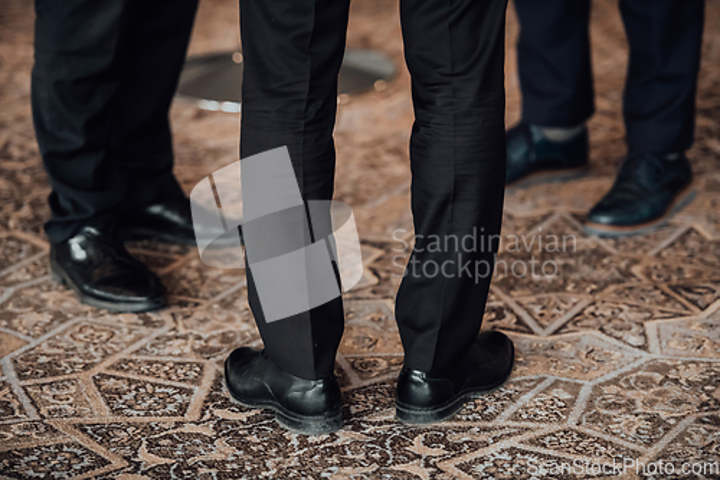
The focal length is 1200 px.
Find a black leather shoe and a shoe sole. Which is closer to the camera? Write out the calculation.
Black leather shoe: pixel (172, 225), depth ≈ 300.2 cm
Shoe sole: pixel (291, 417), depth ≈ 225.2 cm
Comparison: 225.2 < 300.2
Closer to the camera: shoe sole
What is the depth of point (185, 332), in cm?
261.0
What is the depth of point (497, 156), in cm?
214.3
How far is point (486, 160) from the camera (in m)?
2.122
